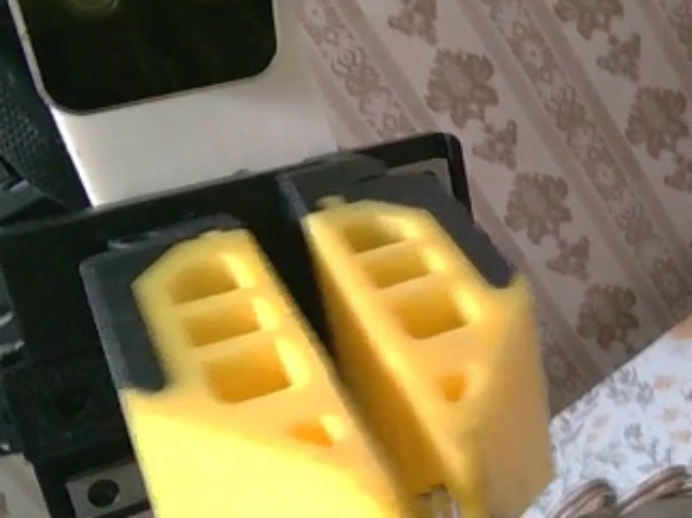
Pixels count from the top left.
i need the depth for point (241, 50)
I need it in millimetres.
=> Roughly 160 millimetres
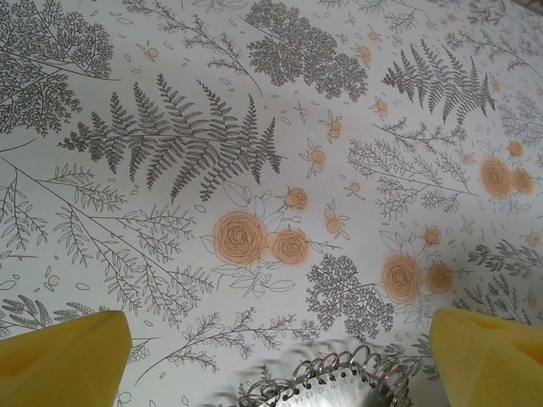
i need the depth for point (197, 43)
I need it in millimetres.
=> Roughly 273 millimetres
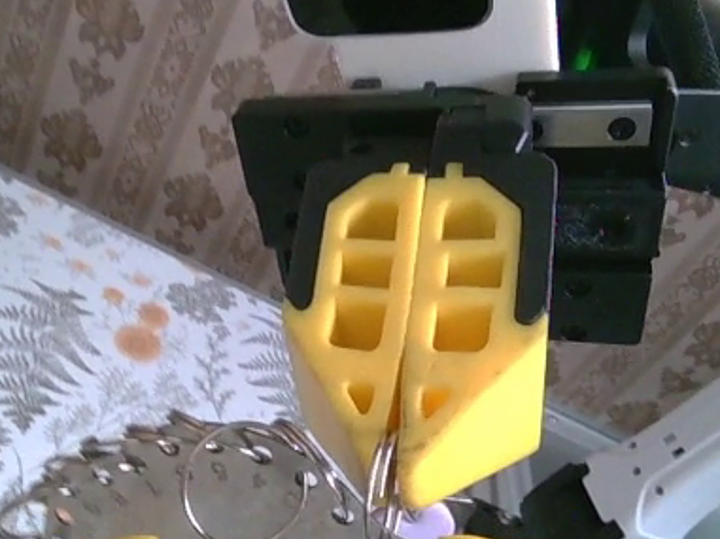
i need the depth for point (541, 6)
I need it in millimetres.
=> Roughly 161 millimetres
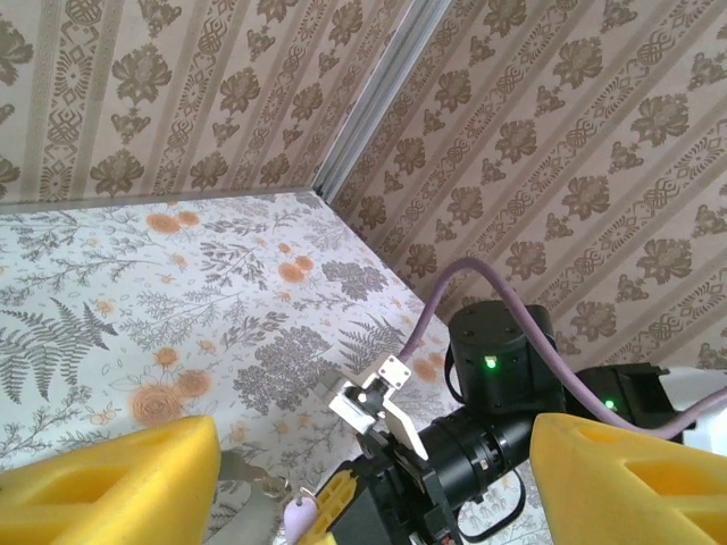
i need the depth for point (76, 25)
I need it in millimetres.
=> Roughly 422 millimetres
